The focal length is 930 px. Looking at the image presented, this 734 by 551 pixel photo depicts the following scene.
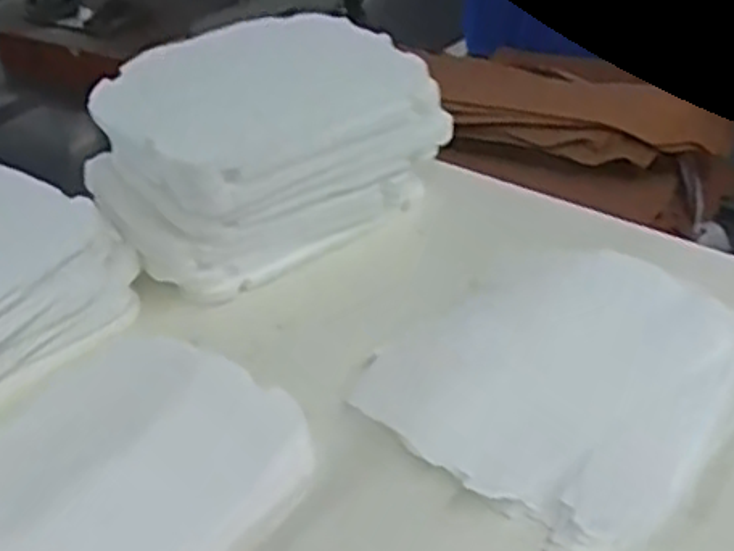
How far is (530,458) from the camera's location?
44.4 cm

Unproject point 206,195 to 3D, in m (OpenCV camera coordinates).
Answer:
(-0.089, -0.044, 0.515)

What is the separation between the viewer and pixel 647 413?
0.472 meters

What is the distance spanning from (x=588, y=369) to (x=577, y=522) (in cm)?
9.6

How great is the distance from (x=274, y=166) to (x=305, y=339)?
99mm

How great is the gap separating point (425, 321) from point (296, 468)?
12.6 cm

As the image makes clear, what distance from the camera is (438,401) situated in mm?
481

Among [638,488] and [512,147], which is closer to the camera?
[638,488]

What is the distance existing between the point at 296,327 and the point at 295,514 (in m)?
0.129

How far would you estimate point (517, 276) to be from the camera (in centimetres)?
55.7

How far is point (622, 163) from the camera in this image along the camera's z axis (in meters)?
1.089

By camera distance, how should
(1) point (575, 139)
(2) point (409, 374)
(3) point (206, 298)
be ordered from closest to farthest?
(2) point (409, 374) → (3) point (206, 298) → (1) point (575, 139)

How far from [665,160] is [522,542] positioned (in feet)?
2.499

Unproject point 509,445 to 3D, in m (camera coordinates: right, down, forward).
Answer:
(0.068, 0.082, 0.452)

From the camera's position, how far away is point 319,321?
539mm

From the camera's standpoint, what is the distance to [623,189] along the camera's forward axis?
1065 mm

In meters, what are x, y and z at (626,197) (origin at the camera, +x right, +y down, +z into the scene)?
(0.288, -0.087, 1.056)

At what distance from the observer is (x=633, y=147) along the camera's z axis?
3.429ft

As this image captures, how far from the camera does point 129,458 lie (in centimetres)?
42.8

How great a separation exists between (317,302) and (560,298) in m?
0.140

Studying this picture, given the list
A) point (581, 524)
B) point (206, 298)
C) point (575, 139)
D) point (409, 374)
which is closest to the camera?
point (581, 524)

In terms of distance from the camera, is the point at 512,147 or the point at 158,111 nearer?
the point at 158,111

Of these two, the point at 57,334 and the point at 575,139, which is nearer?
the point at 57,334
